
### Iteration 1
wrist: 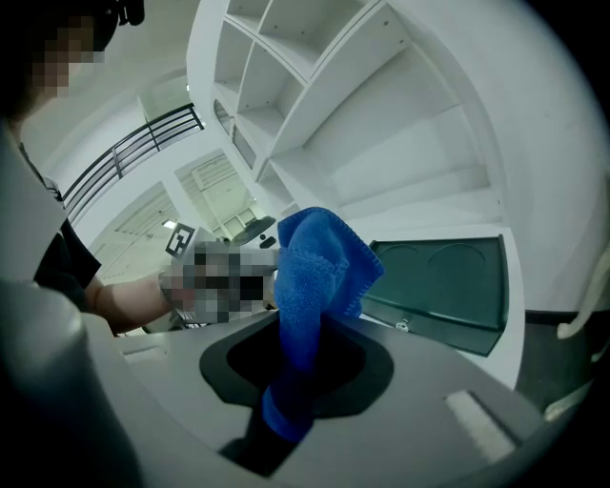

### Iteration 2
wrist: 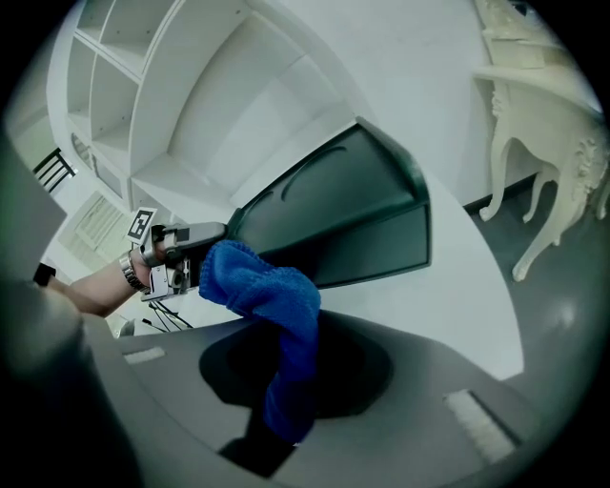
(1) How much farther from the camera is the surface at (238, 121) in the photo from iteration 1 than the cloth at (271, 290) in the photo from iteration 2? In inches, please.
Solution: 19.4
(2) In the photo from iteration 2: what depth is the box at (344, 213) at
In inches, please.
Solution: 2.9
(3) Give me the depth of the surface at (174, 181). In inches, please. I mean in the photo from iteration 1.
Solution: 57.8
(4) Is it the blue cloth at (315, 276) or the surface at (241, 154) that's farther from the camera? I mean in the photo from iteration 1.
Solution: surface at (241, 154)
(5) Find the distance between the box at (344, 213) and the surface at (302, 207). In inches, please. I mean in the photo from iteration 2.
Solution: 1.6
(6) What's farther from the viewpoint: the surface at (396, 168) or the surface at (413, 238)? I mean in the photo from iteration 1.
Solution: surface at (396, 168)
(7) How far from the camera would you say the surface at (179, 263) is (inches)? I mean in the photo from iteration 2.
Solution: 7.5
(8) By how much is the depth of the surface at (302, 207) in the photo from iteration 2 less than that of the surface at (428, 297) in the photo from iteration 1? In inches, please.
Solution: 1.3
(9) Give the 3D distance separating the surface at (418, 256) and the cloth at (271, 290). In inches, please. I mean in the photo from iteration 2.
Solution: 3.9
